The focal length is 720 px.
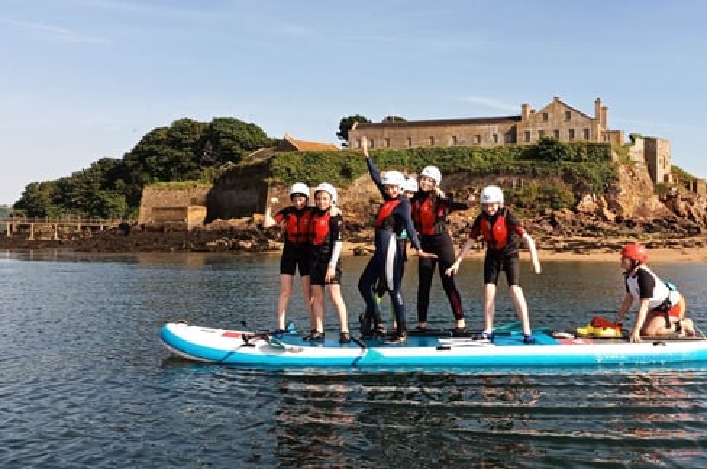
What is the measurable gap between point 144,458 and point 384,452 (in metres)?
2.44

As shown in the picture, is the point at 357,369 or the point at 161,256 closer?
the point at 357,369

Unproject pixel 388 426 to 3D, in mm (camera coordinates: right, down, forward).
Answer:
(425, 2246, 8504)

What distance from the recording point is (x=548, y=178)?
6010 centimetres

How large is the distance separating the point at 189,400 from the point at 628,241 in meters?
42.5

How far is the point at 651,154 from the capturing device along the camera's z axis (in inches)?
2549

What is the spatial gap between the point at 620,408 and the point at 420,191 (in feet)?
15.8

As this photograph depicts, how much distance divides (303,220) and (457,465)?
5764mm

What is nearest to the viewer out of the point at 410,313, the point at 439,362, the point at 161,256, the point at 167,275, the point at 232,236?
the point at 439,362

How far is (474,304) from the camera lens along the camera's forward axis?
69.0 ft

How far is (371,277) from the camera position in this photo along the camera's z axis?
39.3ft

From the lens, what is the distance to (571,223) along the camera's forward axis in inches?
2142

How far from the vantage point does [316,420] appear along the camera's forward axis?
8.84 meters

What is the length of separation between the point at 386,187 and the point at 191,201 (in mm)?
69395

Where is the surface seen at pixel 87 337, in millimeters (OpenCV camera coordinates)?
(-5555, 2172, 15828)

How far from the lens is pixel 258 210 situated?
234 feet

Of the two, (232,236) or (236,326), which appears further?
(232,236)

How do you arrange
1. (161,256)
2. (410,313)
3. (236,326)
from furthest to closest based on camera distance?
(161,256) → (410,313) → (236,326)

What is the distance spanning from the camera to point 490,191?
11407 mm

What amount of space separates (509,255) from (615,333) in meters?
2.44

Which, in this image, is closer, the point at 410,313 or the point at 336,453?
the point at 336,453

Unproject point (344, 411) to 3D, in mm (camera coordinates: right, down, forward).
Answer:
(-107, 2231, 9188)

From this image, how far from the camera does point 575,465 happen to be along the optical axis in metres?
7.01
